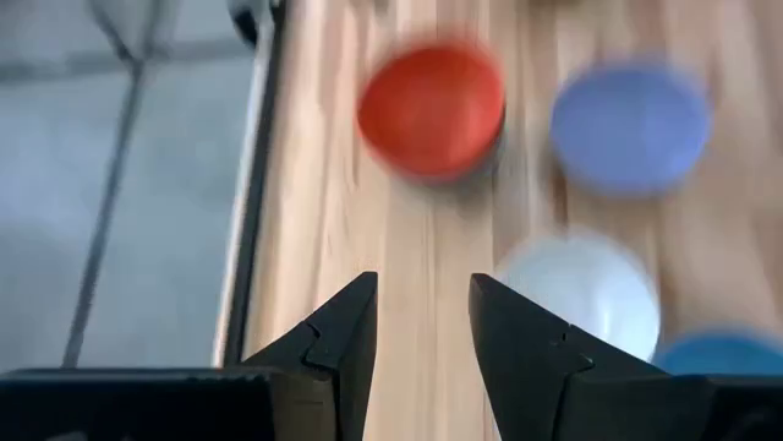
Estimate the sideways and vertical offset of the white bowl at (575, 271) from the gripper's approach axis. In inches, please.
It's 7.5 inches right and 5.6 inches down.
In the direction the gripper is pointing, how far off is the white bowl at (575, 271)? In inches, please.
About 11.7 inches.
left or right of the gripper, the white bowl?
Pretty sure it's right.
